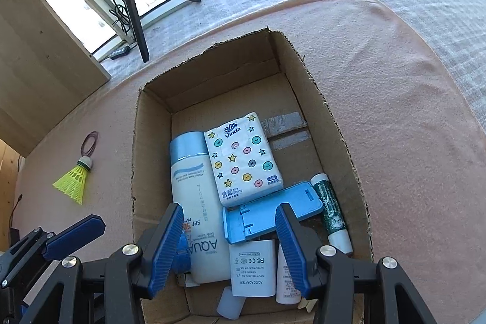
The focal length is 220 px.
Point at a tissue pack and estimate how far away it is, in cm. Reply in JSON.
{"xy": [245, 161], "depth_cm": 17.5}
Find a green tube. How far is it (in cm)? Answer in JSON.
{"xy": [331, 211], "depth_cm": 14.3}
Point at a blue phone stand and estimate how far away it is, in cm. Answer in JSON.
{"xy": [270, 218], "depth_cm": 15.6}
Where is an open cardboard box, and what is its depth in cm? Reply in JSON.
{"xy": [330, 119], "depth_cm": 13.4}
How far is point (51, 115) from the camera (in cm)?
42.3
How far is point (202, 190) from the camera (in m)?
0.180
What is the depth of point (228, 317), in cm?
14.7
